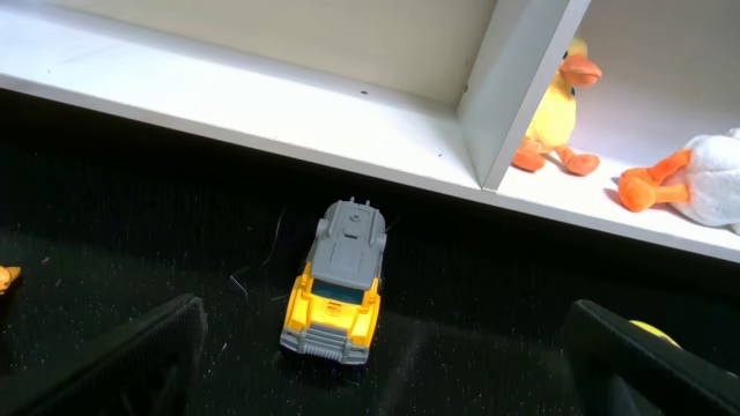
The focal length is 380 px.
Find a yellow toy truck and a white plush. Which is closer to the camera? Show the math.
Yellow toy truck: at (335, 298), depth ≈ 22.6 cm
White plush: at (710, 175), depth ≈ 30.3 cm
Depths: 22.6 < 30.3
Closer to the camera: yellow toy truck
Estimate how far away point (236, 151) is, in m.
0.43
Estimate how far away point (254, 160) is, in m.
0.43
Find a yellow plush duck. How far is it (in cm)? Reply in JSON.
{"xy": [579, 73], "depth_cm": 32.7}
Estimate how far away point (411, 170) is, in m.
0.30
